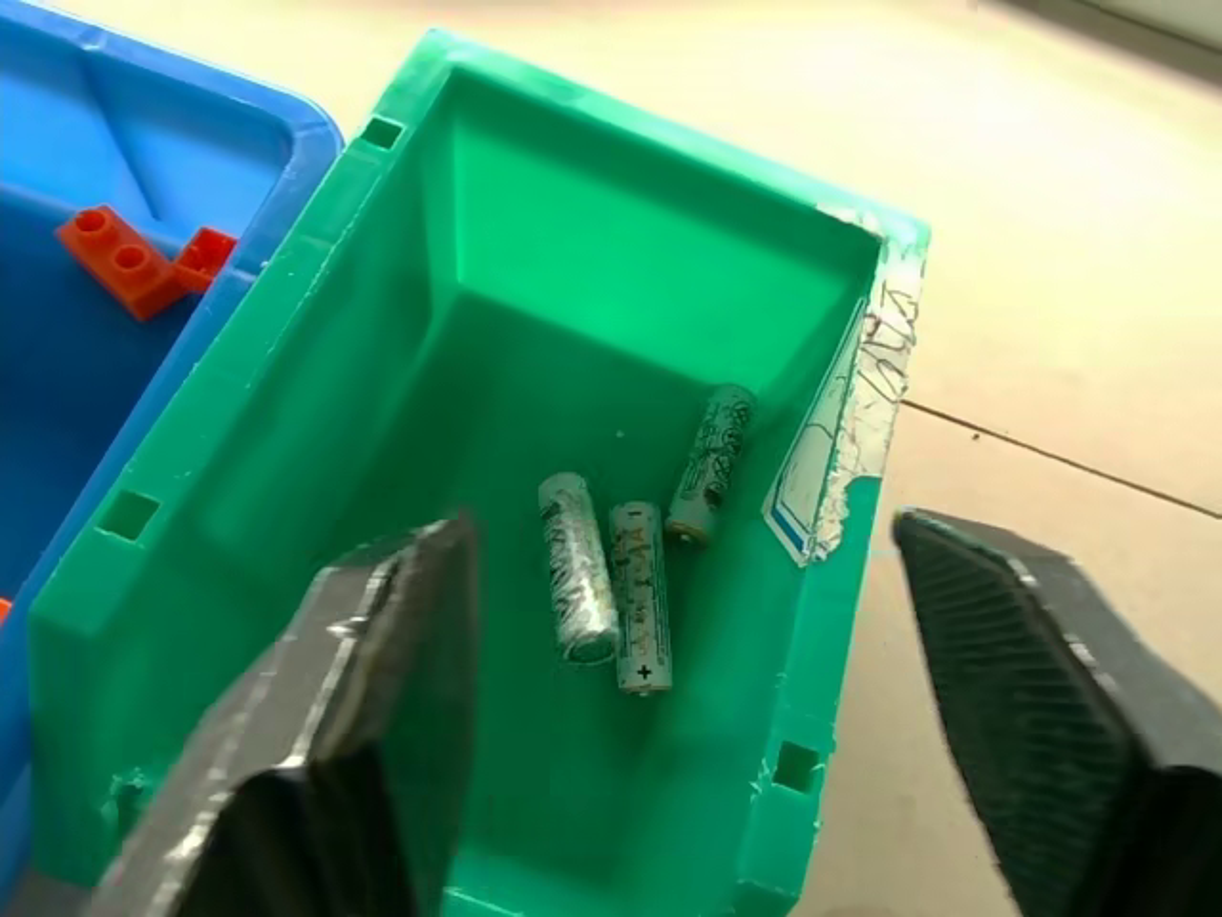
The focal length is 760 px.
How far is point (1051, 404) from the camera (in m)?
0.257
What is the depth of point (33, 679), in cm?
11.9
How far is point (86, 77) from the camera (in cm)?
18.1
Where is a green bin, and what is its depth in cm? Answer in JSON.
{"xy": [516, 291], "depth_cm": 23.3}
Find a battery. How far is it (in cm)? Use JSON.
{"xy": [583, 602], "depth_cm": 18.7}
